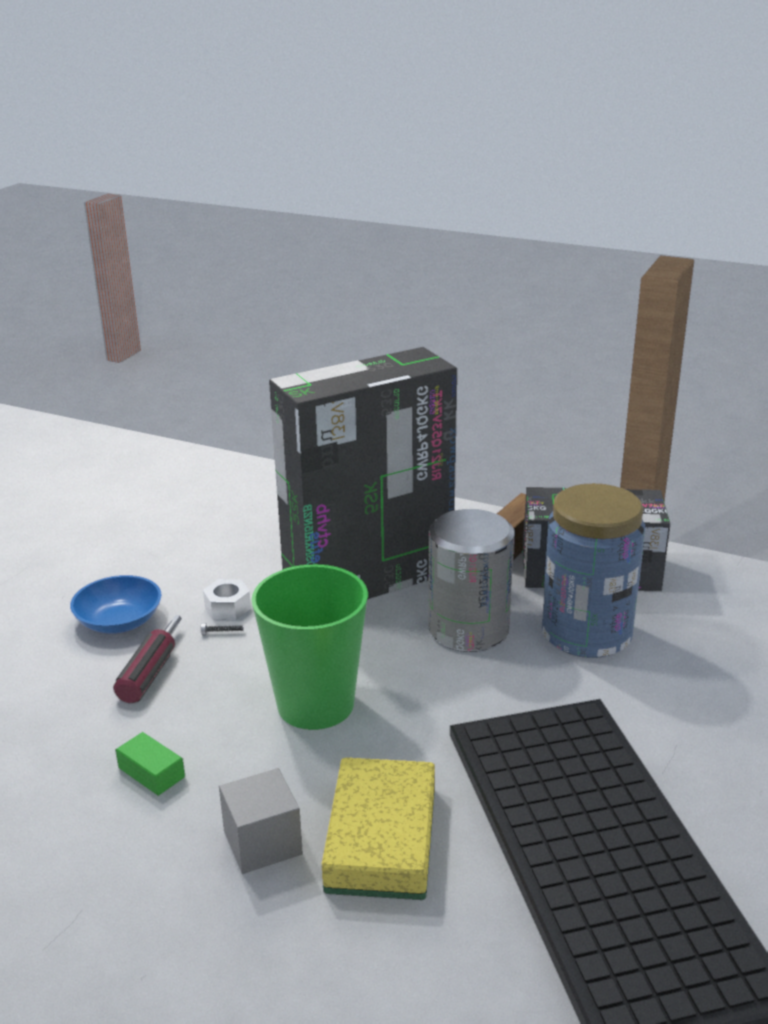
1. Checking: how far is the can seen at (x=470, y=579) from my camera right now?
About 96.3 cm.
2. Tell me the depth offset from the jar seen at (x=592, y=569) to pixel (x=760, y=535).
It's 207.1 cm farther away.
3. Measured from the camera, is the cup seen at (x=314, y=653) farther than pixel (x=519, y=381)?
no
